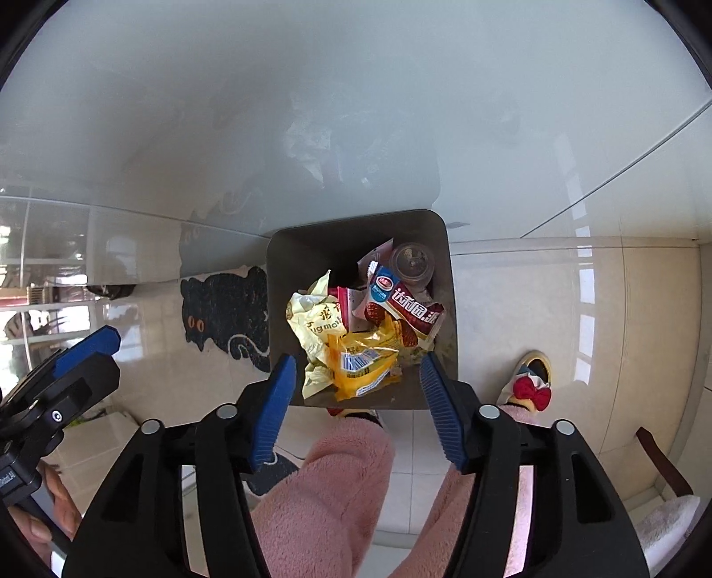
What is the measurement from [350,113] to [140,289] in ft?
4.59

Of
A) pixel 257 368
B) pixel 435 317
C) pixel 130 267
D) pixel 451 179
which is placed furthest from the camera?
pixel 257 368

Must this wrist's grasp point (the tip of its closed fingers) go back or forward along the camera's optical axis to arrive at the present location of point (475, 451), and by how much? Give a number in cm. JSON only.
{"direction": "back", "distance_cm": 7.0}

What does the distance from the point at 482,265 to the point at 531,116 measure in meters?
0.52

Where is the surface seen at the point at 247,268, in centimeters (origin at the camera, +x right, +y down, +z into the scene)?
(-32.2, -7.3, 77.5)

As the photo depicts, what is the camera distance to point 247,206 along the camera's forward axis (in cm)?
21.3

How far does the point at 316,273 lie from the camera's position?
1.078ft

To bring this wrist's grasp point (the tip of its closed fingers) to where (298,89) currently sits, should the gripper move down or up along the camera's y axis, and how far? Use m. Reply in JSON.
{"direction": "up", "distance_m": 0.112}

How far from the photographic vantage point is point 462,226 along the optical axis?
36.2 centimetres

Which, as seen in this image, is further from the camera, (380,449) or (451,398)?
(380,449)

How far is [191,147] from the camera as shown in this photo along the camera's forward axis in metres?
0.10

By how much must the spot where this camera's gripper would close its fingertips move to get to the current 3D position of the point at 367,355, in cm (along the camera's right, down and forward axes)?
(1.2, 2.9, 15.0)

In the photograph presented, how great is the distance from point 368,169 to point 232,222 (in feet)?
0.53

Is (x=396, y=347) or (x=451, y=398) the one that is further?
(x=396, y=347)

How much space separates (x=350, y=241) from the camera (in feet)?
1.05

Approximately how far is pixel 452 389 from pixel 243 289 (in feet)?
2.59

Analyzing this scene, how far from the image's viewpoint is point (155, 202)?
15.8 cm

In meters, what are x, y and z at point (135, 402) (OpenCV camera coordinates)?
(-1.340, 0.670, 1.167)

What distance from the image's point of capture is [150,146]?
0.292 feet

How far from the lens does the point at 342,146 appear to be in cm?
13.1

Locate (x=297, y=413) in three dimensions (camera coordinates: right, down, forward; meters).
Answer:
(-0.169, 0.359, 0.746)

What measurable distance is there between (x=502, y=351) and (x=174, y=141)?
0.67m

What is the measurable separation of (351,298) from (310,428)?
23.55 inches

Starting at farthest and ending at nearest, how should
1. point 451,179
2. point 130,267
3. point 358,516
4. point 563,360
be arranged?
point 563,360 → point 130,267 → point 358,516 → point 451,179

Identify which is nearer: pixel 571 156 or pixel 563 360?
pixel 571 156

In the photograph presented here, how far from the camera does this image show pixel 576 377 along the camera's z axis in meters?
0.50

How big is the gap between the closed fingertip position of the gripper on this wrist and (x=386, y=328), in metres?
0.17
